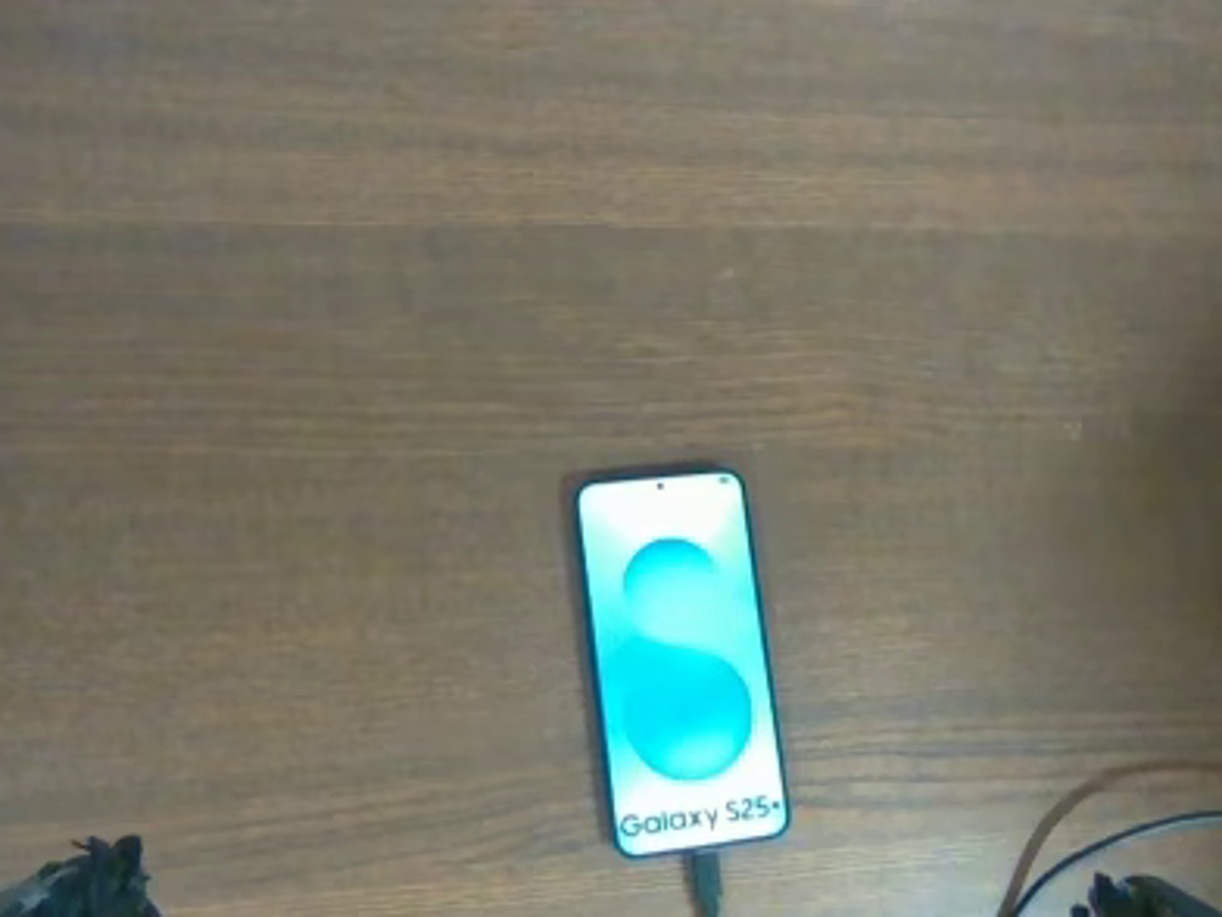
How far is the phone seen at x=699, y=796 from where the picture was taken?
42.5 centimeters.
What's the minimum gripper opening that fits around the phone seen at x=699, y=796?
7.7 centimeters wide.
